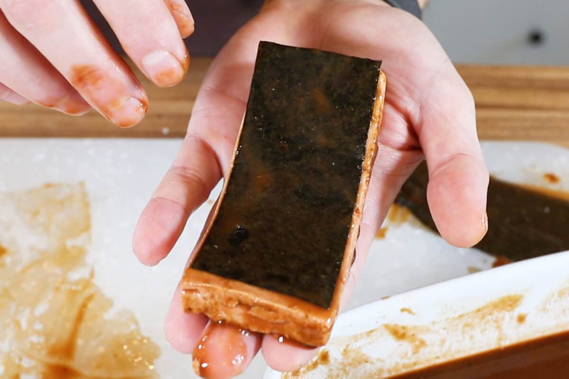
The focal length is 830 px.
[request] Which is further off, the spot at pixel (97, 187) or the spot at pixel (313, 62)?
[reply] The spot at pixel (97, 187).
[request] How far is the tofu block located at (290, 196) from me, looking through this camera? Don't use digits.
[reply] Three hundred eighteen millimetres.
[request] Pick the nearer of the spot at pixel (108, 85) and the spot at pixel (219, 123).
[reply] The spot at pixel (108, 85).
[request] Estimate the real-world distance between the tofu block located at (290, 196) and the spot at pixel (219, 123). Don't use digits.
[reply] Sixty-nine millimetres.
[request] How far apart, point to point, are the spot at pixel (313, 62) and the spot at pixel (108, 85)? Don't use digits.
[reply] Eighty-four millimetres.
